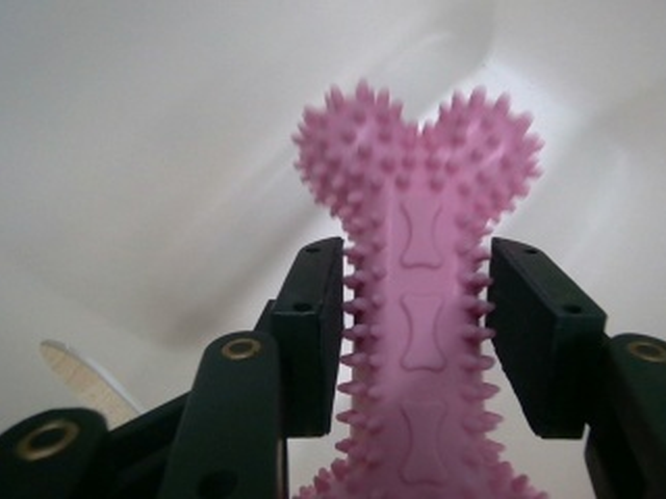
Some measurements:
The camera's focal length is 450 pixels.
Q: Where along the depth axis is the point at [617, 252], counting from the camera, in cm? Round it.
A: 23 centimetres
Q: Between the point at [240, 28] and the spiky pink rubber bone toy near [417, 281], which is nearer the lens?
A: the spiky pink rubber bone toy near [417, 281]
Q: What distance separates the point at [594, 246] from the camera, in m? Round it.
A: 0.23 metres
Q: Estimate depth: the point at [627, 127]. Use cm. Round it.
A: 24 centimetres
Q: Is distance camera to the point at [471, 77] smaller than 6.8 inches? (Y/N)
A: N
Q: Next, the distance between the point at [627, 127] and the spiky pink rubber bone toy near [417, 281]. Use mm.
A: 223 millimetres
